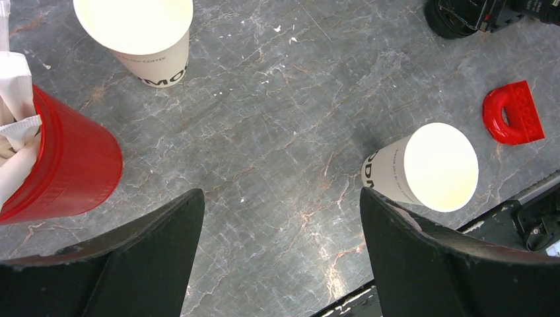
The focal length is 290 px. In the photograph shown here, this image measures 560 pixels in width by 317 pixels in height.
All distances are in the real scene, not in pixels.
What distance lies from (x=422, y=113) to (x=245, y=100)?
259 mm

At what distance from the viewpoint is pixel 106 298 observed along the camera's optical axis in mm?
67

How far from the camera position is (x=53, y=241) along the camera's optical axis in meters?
0.288

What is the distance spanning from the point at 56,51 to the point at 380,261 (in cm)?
38.4

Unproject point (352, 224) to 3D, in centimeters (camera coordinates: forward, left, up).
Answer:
(36.9, -8.8, -8.4)

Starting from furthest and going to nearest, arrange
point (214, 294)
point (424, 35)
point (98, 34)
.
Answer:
1. point (424, 35)
2. point (214, 294)
3. point (98, 34)

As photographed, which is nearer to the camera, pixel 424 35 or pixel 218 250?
pixel 218 250

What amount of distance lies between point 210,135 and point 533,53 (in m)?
0.563

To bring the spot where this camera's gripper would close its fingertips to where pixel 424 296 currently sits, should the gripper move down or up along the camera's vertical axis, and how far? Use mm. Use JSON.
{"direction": "down", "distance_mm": 20}

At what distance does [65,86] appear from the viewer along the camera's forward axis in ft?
1.011

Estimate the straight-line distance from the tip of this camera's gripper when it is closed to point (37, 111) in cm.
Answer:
15.1

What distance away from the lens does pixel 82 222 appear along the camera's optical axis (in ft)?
0.972

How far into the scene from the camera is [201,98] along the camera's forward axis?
1.122 ft

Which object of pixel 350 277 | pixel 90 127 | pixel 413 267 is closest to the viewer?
pixel 413 267

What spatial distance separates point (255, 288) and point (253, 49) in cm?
29.3

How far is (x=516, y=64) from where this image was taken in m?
0.477

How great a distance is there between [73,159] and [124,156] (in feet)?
0.380

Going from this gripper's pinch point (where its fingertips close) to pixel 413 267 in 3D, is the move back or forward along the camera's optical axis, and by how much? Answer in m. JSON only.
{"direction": "back", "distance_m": 0.062}

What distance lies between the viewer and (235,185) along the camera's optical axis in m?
0.339

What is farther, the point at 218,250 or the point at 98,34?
the point at 218,250

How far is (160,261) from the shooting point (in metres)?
0.096

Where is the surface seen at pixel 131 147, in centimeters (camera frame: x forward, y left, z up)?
(31.7, 17.1, 1.3)

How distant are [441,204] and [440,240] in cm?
22.4

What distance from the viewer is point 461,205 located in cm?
28.0

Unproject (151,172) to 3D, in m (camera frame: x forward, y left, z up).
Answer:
(0.318, 0.149, -0.014)

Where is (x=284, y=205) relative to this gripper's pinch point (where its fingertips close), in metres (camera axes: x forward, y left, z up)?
(0.201, -0.002, -0.038)

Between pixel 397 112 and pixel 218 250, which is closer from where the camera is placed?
pixel 218 250
